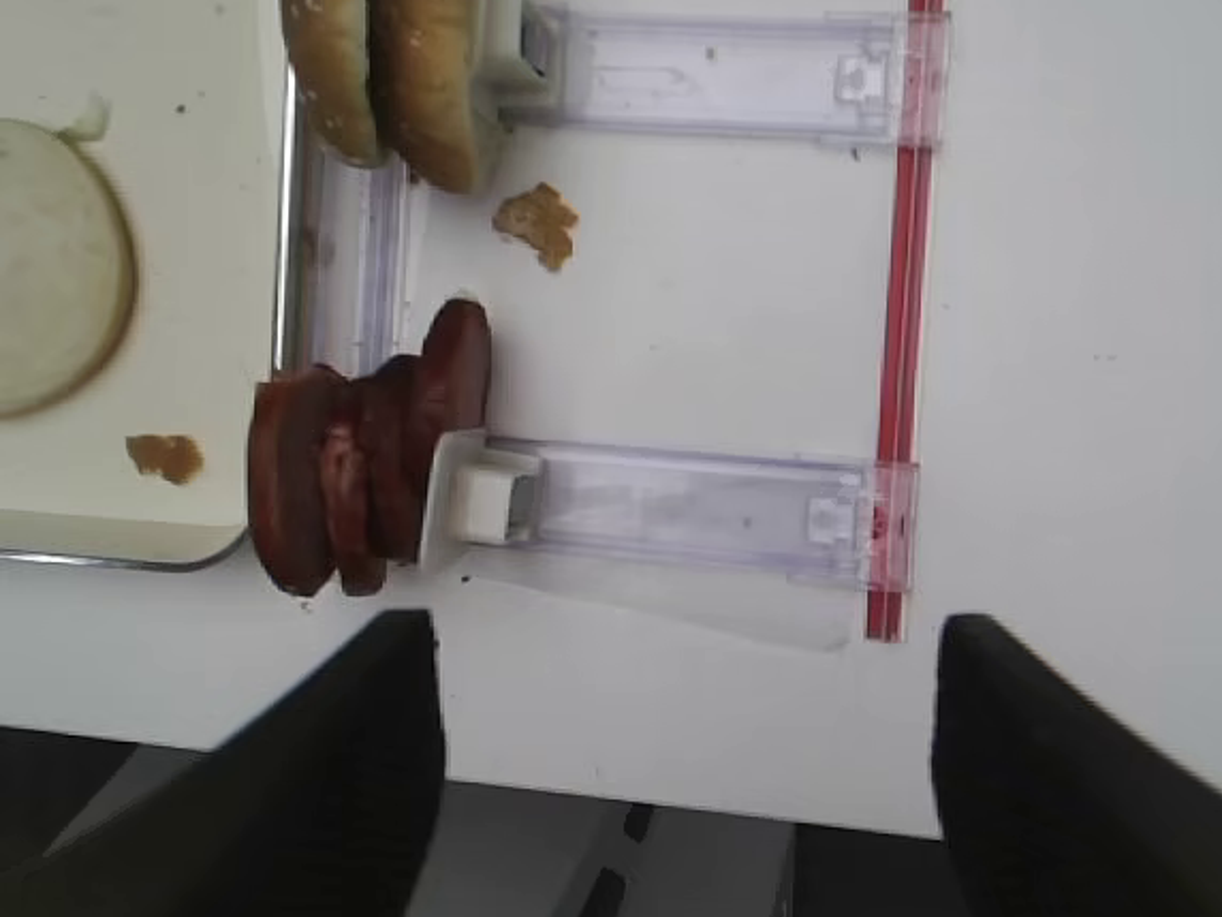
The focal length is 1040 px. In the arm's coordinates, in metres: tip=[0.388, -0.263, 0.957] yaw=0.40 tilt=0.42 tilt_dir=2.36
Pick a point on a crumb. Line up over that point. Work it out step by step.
Crumb: pixel (539, 219)
Where the gripper would land: (792, 521)
Offset right in the picture ≈ -0.079 m
Offset up in the picture ≈ 0.093 m
Picture right, in the arm's axes = (cos(yaw), sin(yaw)) = (cos(0.40), sin(0.40)) = (0.921, 0.389)
Picture up, in the arm's axes = (-sin(yaw), cos(yaw)) = (-0.389, 0.921)
Move = offset right × picture right + offset up × picture up = -0.079 × (0.921, 0.389) + 0.093 × (-0.389, 0.921) = (-0.109, 0.055) m
Goal = tip + move = (0.388, -0.263) + (-0.109, 0.055) = (0.279, -0.208) m
Distance to move = √((-0.109)² + 0.055²) = 0.122 m
Already lined up (within 0.02 m)? 0.122 ≥ 0.02, so no
